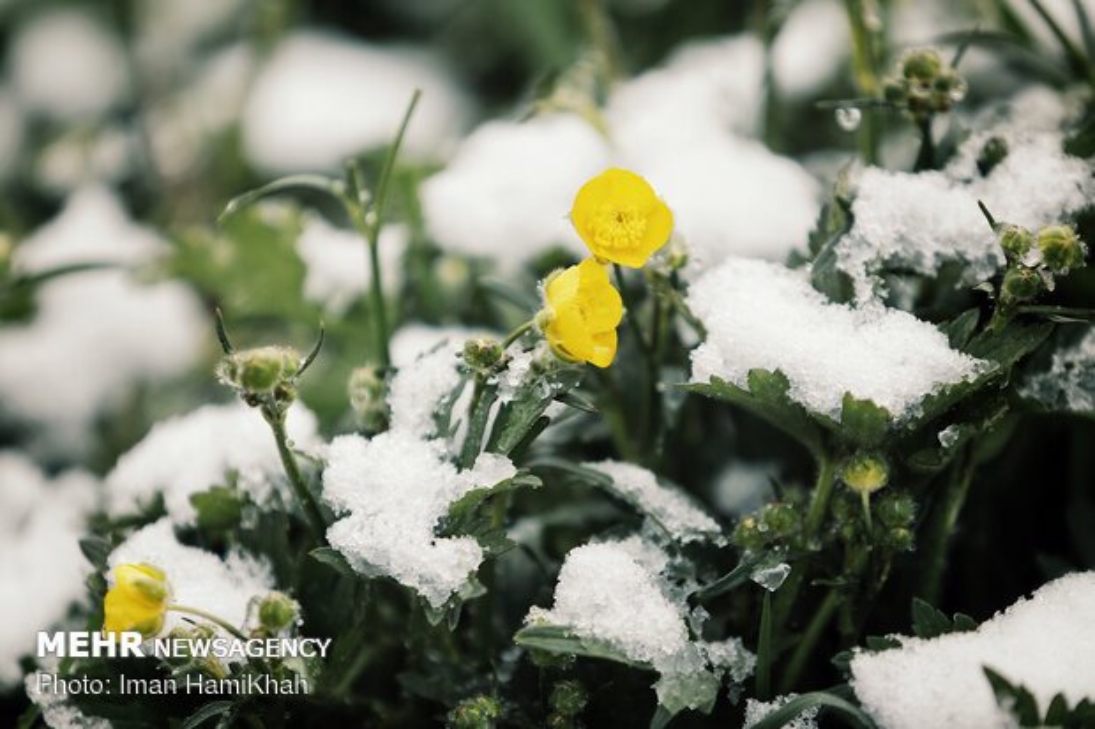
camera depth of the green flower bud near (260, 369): 29.8 cm
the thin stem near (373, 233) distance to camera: 35.1 cm
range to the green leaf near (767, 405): 32.0 cm
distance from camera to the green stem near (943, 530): 33.8 cm
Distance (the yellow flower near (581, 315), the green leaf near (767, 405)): 4.3 cm
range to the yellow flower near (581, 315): 31.1 cm
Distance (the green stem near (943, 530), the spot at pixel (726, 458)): 6.3 cm
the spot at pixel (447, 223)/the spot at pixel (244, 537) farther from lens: The spot at pixel (447, 223)
